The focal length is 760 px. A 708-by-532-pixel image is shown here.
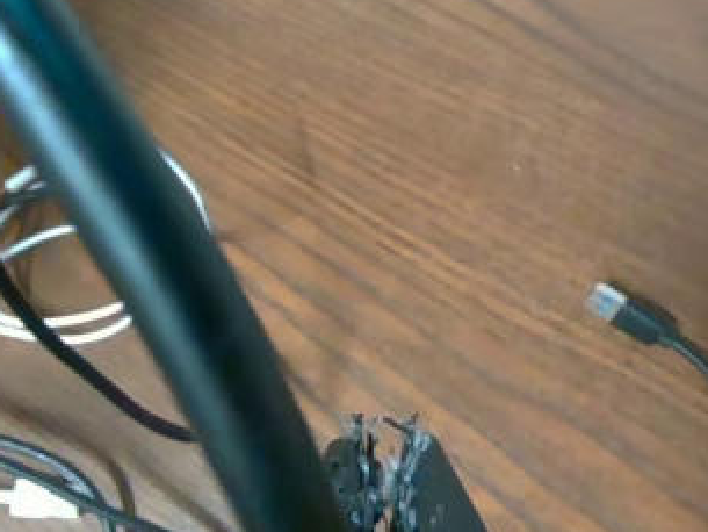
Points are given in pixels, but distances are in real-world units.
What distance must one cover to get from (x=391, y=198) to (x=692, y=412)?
148mm

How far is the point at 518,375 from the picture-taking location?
0.976 feet

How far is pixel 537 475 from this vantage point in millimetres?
284

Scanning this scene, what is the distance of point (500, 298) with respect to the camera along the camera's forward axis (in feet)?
1.02

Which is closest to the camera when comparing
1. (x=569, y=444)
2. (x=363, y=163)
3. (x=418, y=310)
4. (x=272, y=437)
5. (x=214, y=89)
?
(x=272, y=437)

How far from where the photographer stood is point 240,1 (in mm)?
383

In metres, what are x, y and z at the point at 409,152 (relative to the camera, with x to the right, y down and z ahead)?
(0.025, -0.052, 0.339)

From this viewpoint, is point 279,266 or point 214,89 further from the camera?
point 214,89

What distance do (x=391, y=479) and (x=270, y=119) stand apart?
291 mm

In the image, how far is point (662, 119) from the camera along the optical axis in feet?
1.08

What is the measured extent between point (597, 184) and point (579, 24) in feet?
0.28

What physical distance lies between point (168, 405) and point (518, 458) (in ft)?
0.46

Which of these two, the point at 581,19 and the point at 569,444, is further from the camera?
the point at 581,19

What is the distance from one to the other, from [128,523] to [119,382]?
0.187 ft

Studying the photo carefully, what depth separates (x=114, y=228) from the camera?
0.05 meters

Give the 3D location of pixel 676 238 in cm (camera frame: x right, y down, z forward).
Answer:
(13.4, -1.2, 30.8)

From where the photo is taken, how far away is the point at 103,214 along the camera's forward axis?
4.8 cm

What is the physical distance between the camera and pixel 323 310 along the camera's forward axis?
0.32 meters

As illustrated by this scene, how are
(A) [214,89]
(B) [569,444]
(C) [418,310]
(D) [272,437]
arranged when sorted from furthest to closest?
(A) [214,89] → (C) [418,310] → (B) [569,444] → (D) [272,437]

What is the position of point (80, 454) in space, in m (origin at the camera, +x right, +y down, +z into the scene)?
(-0.111, 0.076, 0.310)

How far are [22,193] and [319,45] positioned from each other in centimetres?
15.8

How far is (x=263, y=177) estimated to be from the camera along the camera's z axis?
1.130 feet
